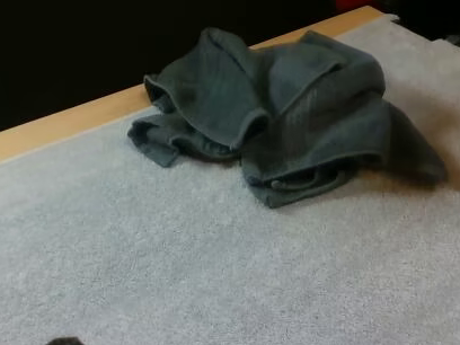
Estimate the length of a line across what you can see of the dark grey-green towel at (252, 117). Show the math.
Physical size ≈ 24.8 cm
Endpoints: (156, 114), (411, 123)
Apparent size = √((411 − 156)² + (123 − 114)²) = 255 px
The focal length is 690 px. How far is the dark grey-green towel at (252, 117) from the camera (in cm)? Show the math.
Depth = focal length × physical size / apparent size = 690 × 24.8 / 255 = 67.1 cm
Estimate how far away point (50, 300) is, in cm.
53.0
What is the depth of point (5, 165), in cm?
65.7
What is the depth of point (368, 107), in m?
0.655
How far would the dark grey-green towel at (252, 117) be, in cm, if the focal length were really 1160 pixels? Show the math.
Depth = focal length × physical size / apparent size = 1160 × 24.8 / 255 = 112.8 cm
